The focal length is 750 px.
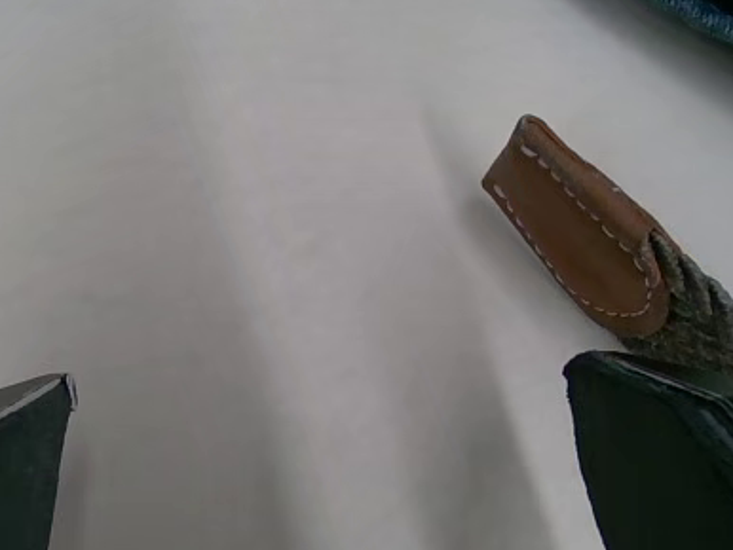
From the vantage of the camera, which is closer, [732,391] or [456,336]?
[732,391]

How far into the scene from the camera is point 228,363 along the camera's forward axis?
0.130 metres

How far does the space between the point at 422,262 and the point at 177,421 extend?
0.178 ft

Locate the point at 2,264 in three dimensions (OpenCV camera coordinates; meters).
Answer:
(-0.066, -0.002, 0.131)

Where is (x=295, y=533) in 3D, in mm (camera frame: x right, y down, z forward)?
(-12, 42, 118)

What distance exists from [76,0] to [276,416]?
101mm

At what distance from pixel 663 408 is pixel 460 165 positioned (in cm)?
8.5

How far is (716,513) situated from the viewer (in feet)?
0.225

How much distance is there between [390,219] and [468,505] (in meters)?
0.055

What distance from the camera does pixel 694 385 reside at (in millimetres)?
79

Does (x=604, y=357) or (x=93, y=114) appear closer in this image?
(x=604, y=357)

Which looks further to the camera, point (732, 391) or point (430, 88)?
point (430, 88)

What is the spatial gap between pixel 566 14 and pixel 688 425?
12.9 centimetres

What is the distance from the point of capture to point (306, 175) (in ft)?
0.486

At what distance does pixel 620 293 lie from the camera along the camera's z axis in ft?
0.425

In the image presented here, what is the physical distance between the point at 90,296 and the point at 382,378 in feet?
0.179

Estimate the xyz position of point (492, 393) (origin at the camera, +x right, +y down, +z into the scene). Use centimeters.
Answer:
(2.2, 2.1, 13.4)

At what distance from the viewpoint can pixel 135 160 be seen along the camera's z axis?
0.145 metres

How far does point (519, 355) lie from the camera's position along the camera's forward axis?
13.8cm

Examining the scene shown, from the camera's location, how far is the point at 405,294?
140 mm

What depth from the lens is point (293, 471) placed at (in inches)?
4.84
